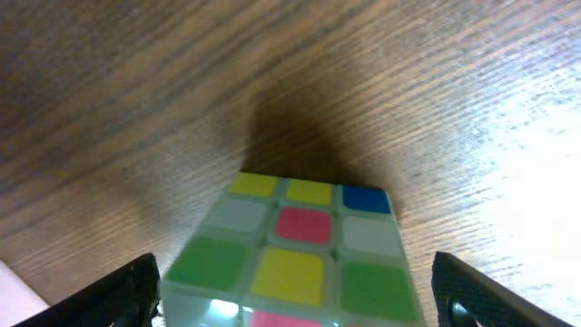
What translation of the gripper, in its own frame, lands the fingertips on the colour cube, in cm?
0.1 cm right, 1.9 cm up, 1.7 cm back
